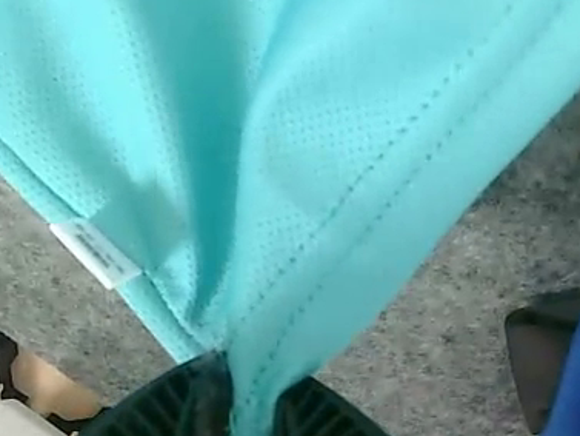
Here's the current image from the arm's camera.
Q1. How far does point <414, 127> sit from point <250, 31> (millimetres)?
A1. 39 mm

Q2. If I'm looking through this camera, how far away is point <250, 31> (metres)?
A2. 0.145 m

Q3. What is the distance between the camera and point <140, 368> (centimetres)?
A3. 22.3 cm

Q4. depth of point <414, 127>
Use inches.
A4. 5.3 in

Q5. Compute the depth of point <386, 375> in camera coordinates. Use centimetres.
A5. 20.5 cm

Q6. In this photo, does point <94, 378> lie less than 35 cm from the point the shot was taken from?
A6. yes

